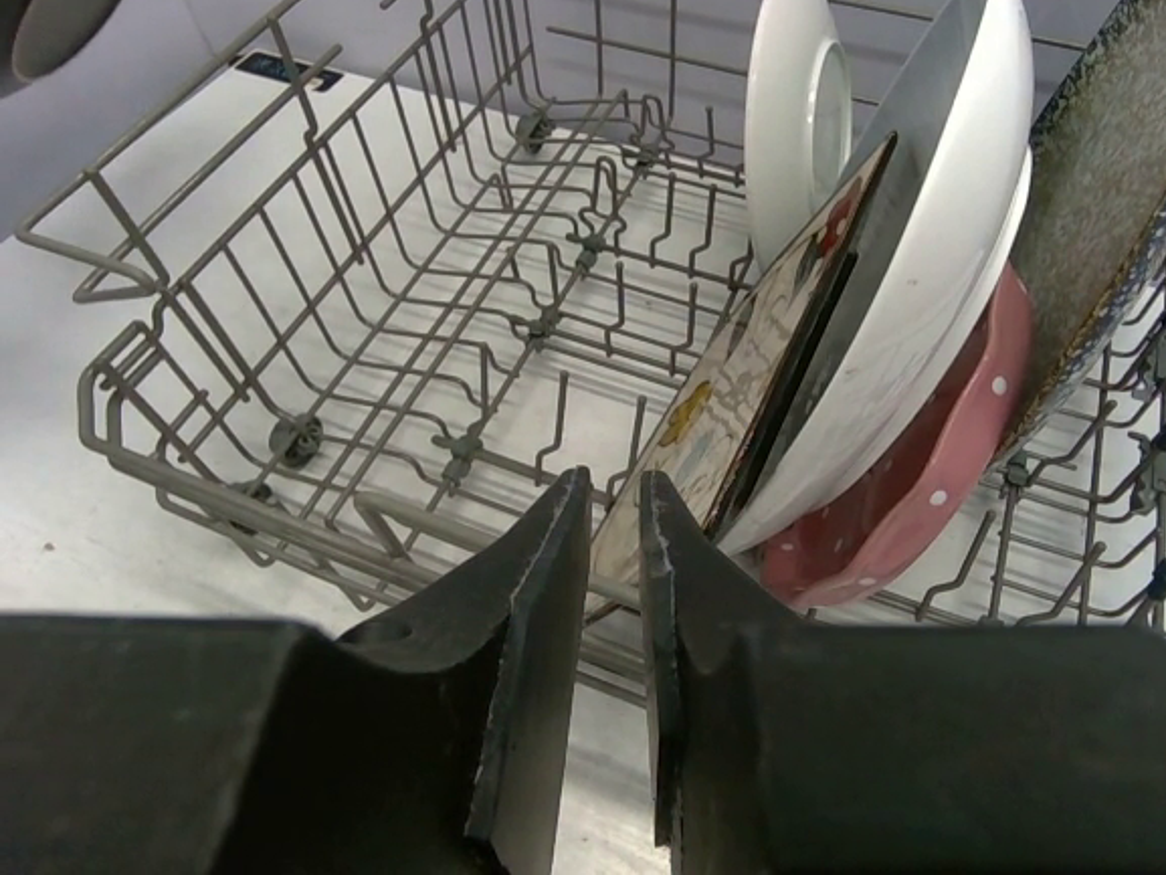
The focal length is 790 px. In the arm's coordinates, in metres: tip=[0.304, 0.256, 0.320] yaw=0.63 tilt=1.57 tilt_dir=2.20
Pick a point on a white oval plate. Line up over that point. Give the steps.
White oval plate: at (936, 237)
Going straight down, the gripper lands at: (651, 823)
Error right in the picture ≈ 0.077 m
Error up in the picture ≈ 0.071 m
Picture right, in the arm's axes = (cos(yaw), sin(yaw)) = (cos(0.63), sin(0.63)) = (0.808, 0.589)
Picture up, in the arm's axes = (-sin(yaw), cos(yaw)) = (-0.589, 0.808)
Move = error right × picture right + error up × picture up = 0.077 × (0.808, 0.589) + 0.071 × (-0.589, 0.808) = (0.020, 0.103) m
Goal = tip + move = (0.304, 0.256) + (0.020, 0.103) = (0.324, 0.359) m
Distance to move = √(0.020² + 0.103²) = 0.105 m
Lined up already (within 0.02 m)? 0.105 ≥ 0.02, so no
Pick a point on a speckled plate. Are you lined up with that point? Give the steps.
Speckled plate: at (1128, 136)
Going straight down, the gripper lands at: (651, 823)
Error right in the picture ≈ 0.213 m
Error up in the picture ≈ 0.224 m
Picture right, in the arm's axes = (cos(yaw), sin(yaw)) = (cos(0.63), sin(0.63)) = (0.808, 0.589)
Picture up, in the arm's axes = (-sin(yaw), cos(yaw)) = (-0.589, 0.808)
Move = error right × picture right + error up × picture up = 0.213 × (0.808, 0.589) + 0.224 × (-0.589, 0.808) = (0.040, 0.306) m
Goal = tip + move = (0.304, 0.256) + (0.040, 0.306) = (0.344, 0.562) m
Distance to move = √(0.040² + 0.306²) = 0.309 m
Lined up (within 0.02 m)? 0.309 ≥ 0.02, so no
